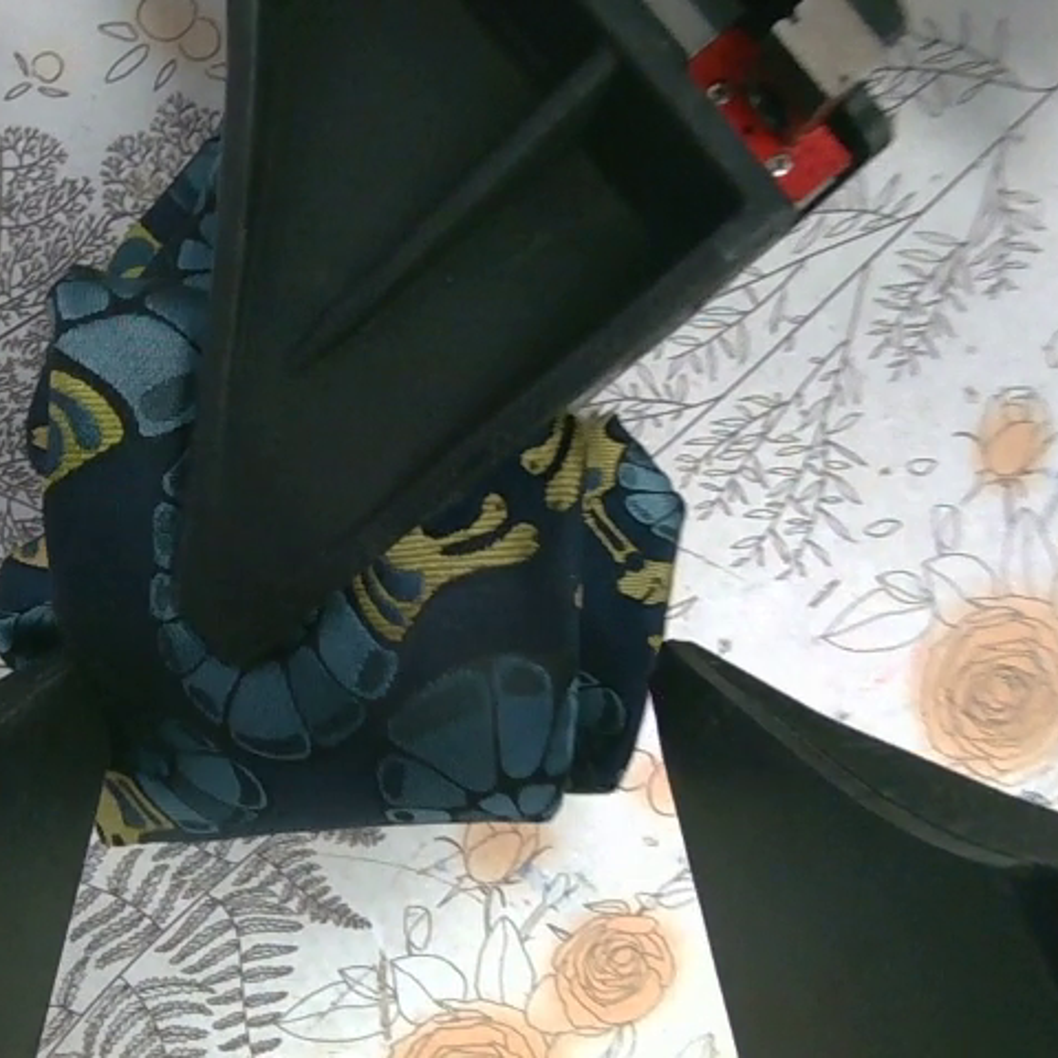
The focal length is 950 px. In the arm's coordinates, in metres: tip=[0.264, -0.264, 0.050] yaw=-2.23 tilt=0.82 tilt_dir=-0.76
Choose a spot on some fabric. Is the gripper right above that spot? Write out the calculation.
Fabric: pixel (448, 710)
Going straight down, the gripper lands at: (390, 658)
Offset right in the picture ≈ 0.004 m
Offset up in the picture ≈ -0.001 m
Picture right, in the arm's axes = (cos(yaw), sin(yaw)) = (cos(-2.23), sin(-2.23)) = (-0.612, -0.790)
Picture up, in the arm's axes = (-sin(yaw), cos(yaw)) = (0.790, -0.612)
Move = offset right · picture right + offset up · picture up = 0.004 · (-0.612, -0.790) + (-0.001) · (0.790, -0.612) = (-0.003, -0.003) m
New position = tip + move = (0.264, -0.264) + (-0.003, -0.003) = (0.261, -0.267) m
Distance to move = √((-0.003)² + (-0.003)²) = 0.004 m
Lined up (within 0.02 m)? 0.004 < 0.02, so yes
